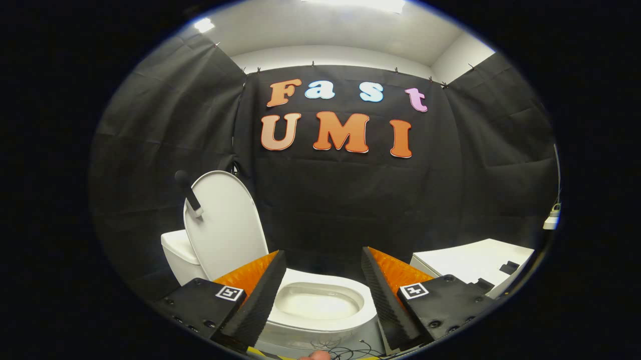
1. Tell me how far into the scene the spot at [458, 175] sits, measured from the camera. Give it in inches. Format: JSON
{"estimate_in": 39.0}
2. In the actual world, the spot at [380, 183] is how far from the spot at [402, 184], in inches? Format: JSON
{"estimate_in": 6.3}
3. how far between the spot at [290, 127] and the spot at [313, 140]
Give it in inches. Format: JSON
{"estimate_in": 9.0}
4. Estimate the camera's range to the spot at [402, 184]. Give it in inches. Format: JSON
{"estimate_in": 41.7}
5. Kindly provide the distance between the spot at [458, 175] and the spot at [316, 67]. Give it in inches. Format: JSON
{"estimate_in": 65.4}
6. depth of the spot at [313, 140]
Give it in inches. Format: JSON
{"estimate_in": 43.7}
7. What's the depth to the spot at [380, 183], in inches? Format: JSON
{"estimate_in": 42.1}
